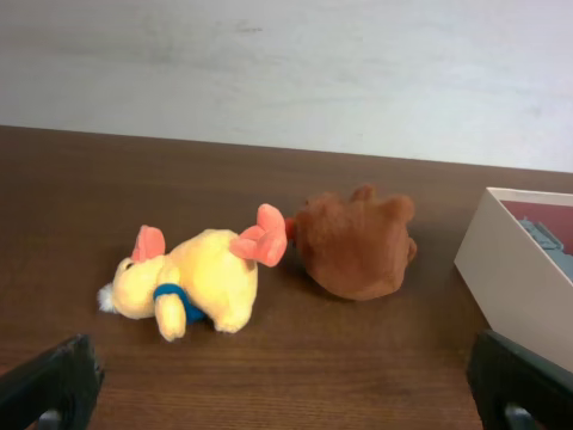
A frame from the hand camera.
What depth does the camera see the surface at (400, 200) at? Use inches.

Approximately 13.0 inches.

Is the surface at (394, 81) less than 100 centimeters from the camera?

Yes.

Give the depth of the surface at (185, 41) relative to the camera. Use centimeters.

Maybe 55.2 centimeters.

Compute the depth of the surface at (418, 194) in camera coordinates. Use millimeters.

It's roughly 545 millimeters from the lens.

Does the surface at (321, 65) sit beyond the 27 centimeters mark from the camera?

Yes.

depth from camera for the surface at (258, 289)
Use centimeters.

Looks like 35.4 centimeters.

